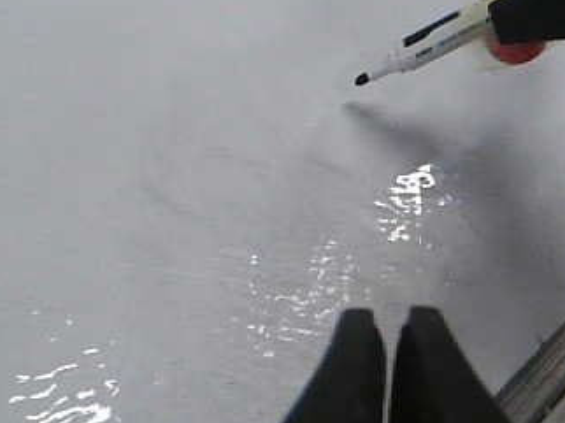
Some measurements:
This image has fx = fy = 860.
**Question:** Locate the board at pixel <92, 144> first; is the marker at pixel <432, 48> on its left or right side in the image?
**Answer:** Right.

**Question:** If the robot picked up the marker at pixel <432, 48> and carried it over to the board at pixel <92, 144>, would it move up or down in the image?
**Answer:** Down.

